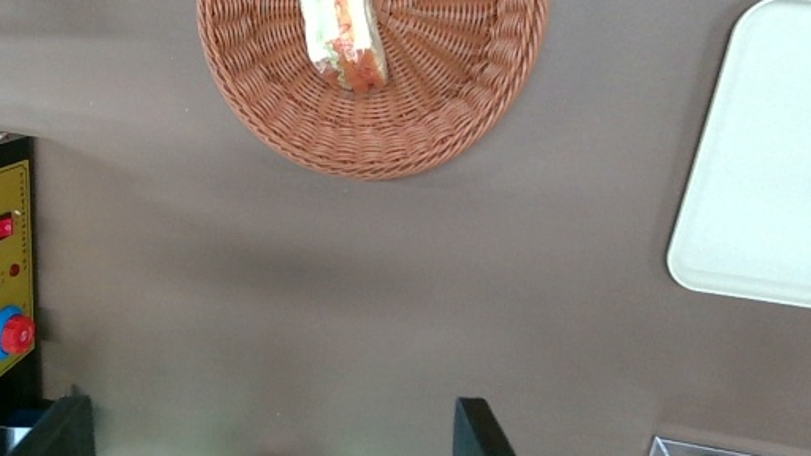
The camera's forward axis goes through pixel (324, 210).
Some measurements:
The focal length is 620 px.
1. Could you work out the 3D offset from the gripper's fingertips to the sandwich? Three numbers please, in mm, along the camera axes: x right, y down, z forward.
(24, -211, 304)
